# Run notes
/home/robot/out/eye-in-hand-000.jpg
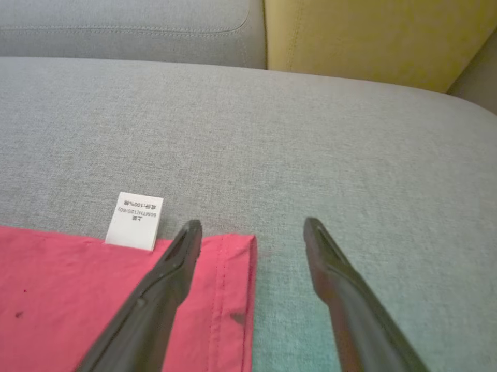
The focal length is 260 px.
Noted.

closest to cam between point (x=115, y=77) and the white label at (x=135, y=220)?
the white label at (x=135, y=220)
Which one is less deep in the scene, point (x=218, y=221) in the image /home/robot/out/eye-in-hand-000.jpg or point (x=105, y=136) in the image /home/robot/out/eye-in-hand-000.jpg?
point (x=218, y=221) in the image /home/robot/out/eye-in-hand-000.jpg
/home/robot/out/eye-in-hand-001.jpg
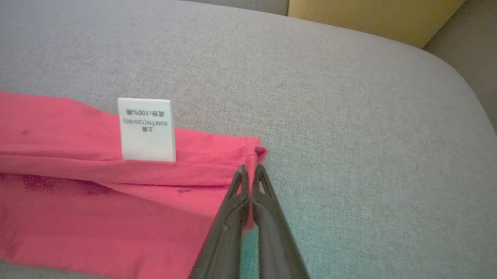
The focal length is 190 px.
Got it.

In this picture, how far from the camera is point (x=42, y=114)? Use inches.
6.0 inches
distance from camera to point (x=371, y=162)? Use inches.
6.9 inches
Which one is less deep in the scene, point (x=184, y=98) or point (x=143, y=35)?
point (x=184, y=98)
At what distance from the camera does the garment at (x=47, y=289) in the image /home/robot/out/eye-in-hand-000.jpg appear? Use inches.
5.0 inches
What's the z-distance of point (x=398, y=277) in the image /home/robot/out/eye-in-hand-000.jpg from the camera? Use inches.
6.0 inches
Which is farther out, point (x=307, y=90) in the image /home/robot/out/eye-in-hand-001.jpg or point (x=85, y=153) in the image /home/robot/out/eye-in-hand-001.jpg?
point (x=307, y=90) in the image /home/robot/out/eye-in-hand-001.jpg
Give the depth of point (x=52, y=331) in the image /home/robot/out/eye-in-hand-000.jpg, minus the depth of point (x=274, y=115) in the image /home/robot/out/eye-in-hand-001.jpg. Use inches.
-2.7 inches
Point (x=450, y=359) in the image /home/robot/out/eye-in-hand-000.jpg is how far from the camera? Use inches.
5.0 inches
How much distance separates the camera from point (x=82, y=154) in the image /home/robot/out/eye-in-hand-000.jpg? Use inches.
7.4 inches
